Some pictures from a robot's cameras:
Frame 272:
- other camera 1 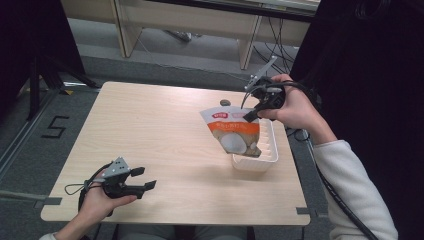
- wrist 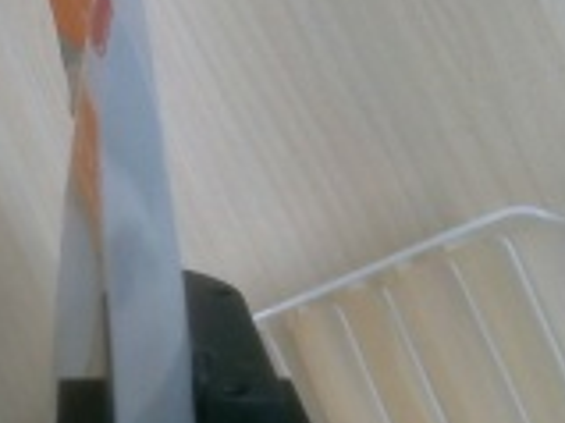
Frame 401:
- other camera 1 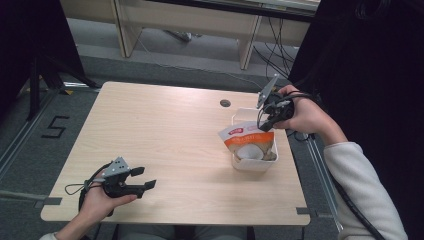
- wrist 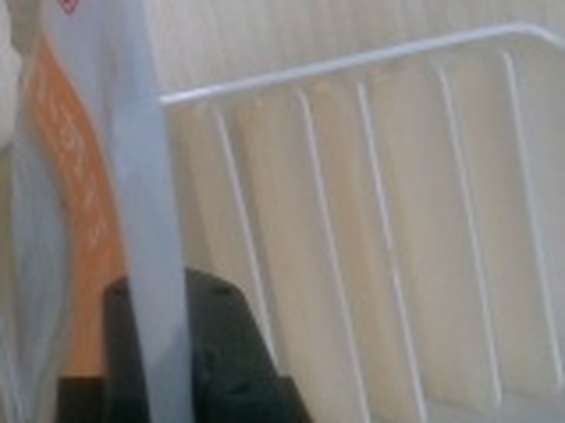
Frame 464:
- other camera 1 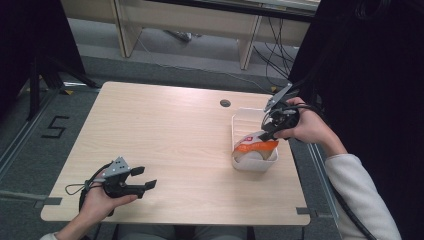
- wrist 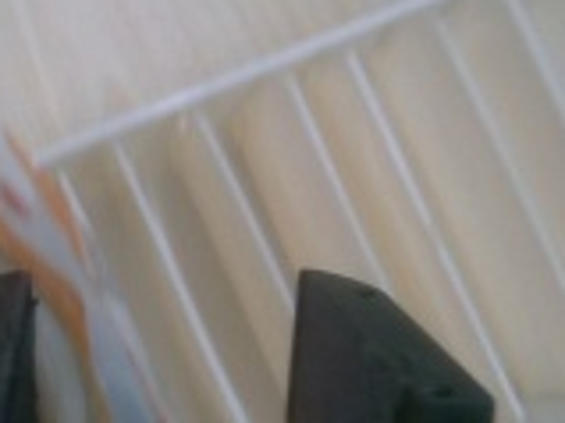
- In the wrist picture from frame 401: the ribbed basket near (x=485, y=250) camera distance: 30.5 cm
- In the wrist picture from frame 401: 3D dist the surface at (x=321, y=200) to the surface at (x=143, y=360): 20.3 cm
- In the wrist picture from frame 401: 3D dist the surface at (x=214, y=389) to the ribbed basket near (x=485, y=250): 23.8 cm
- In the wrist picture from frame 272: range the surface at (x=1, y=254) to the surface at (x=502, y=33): 27.5 cm
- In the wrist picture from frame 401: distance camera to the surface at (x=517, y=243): 30.5 cm
